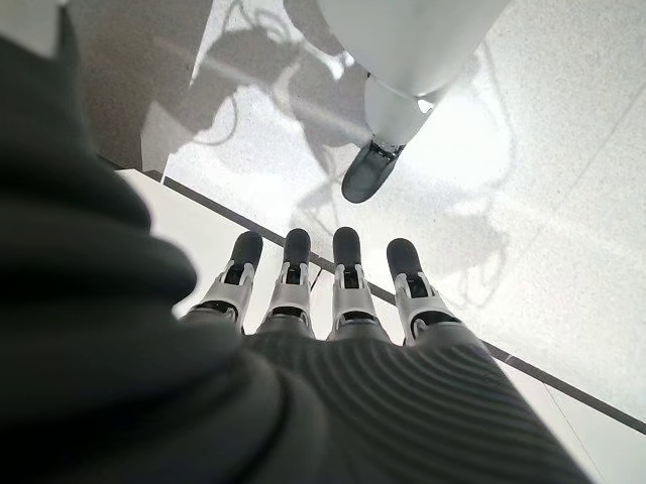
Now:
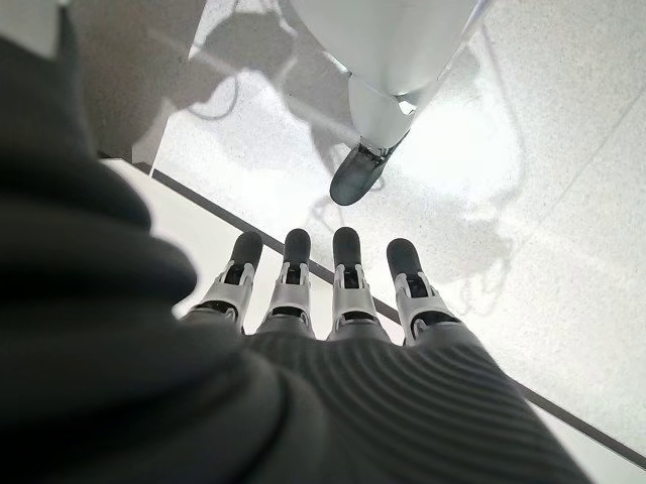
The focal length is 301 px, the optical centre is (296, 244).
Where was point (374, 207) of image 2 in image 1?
[387, 203]
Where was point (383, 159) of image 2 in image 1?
[394, 156]
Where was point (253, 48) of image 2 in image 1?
[260, 52]
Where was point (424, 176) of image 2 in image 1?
[436, 170]
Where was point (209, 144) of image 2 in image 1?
[219, 149]
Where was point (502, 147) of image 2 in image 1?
[513, 137]
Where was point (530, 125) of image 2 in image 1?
[541, 114]
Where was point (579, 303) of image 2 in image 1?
[598, 288]
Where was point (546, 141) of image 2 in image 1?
[558, 129]
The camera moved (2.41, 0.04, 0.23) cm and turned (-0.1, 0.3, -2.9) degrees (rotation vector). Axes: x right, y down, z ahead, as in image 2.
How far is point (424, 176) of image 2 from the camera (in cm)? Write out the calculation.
In image 1: (436, 170)
Lens distortion: small
Without the rotation = (436, 170) rotated by (0.1, -0.3, 2.9) degrees = (438, 177)
Shift in x = 438 - 424 = 14 px
Pixels from centre = 438 - 296 = 142 px
Depth = (focal length * move right - pixels from centre * move ahead) / shift = (301 * 2.41 - 142 * 0.23) / 14 = (725.41 - 32.66) / 14 = 692.75 / 14 = 49.5 cm
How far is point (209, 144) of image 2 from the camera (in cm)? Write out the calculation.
In image 1: (219, 149)
Lens distortion: small
Without the rotation = (219, 149) rotated by (0.1, -0.3, 2.9) degrees = (222, 144)
Shift in x = 222 - 209 = 13 px
Pixels from centre = 222 - 296 = -74 px
Depth = (focal length * move right - pixels from centre * move ahead) / shift = (301 * 2.41 - (-74) * 0.23) / 13 = (725.41 - (-17.02)) / 13 = 742.43 / 13 = 57.1 cm
